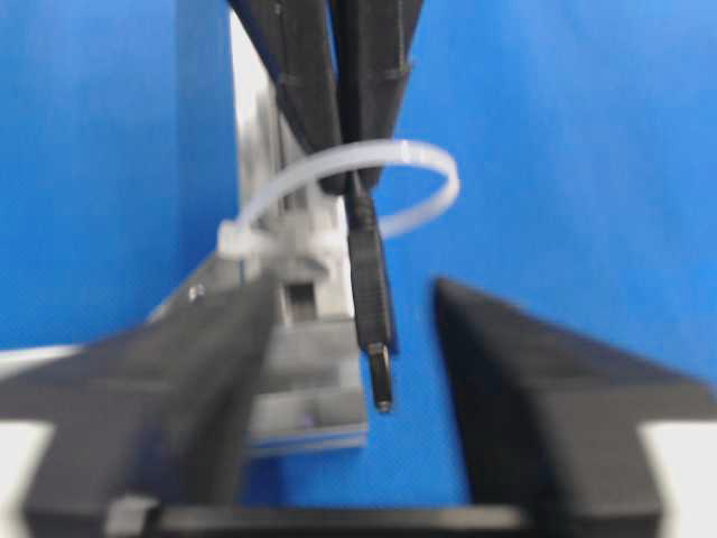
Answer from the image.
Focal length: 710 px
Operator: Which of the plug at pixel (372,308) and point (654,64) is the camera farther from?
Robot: point (654,64)
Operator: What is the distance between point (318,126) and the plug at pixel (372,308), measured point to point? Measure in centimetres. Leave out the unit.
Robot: 4.1
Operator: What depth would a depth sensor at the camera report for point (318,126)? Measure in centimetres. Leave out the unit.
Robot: 15.2
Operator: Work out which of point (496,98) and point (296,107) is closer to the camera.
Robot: point (296,107)
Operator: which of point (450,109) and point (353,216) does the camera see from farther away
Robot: point (450,109)
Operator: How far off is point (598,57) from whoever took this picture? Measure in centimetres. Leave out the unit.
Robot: 25.6
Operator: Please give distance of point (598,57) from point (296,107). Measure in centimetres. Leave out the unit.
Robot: 15.4
